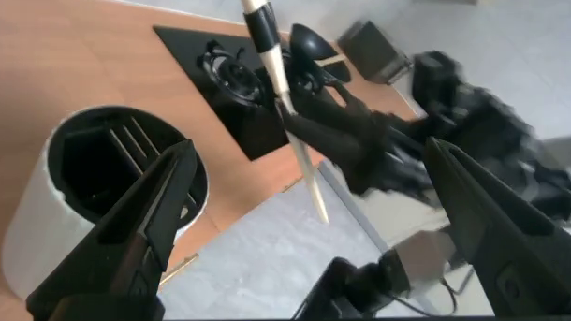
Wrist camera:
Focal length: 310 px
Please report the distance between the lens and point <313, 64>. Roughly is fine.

98 cm

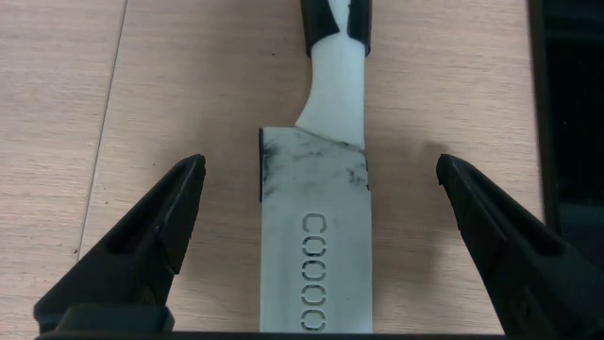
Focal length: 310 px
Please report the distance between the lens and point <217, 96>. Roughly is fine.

16 cm

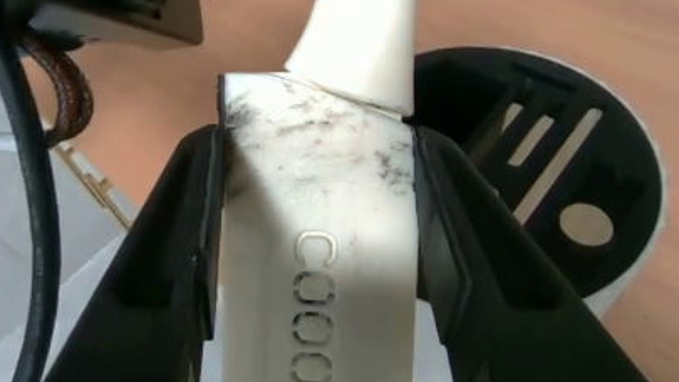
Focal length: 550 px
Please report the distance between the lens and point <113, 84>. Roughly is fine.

61 cm

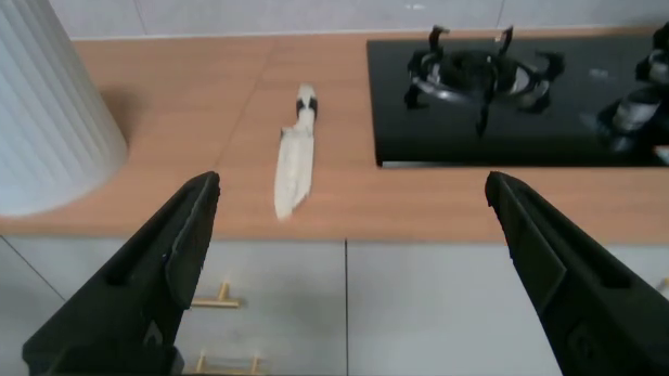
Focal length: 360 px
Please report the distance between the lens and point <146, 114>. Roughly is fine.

50 cm

